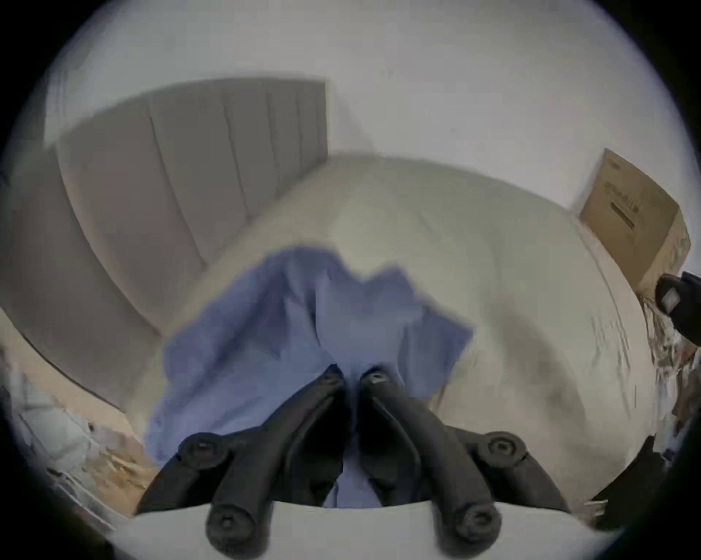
<question>What's the depth to point x=220, y=280 in millimetres? Just the number.</question>
<answer>336</answer>
<question>Tell me: point x=259, y=244 or point x=261, y=381, which is nearer the camera?</question>
<answer>point x=261, y=381</answer>
<question>Find the distance between point x=495, y=199 and point x=312, y=170. (Unit: millimetres) Just the number.</question>
<answer>680</answer>
<question>how far is point x=402, y=109 from point x=261, y=381 in real life
(Unit: millimetres) Just the number.</question>
<answer>1039</answer>
<question>Guess how far point x=290, y=416 is from the lens. (Unit: millimetres) Just the number.</question>
<answer>63</answer>
<question>Estimate the distance from the camera to point x=495, y=199. (Unit: millimetres) Just the number.</question>
<answer>577</answer>
<question>Point x=402, y=109 — depth in millimetres? Just the number.</question>
<answer>681</answer>
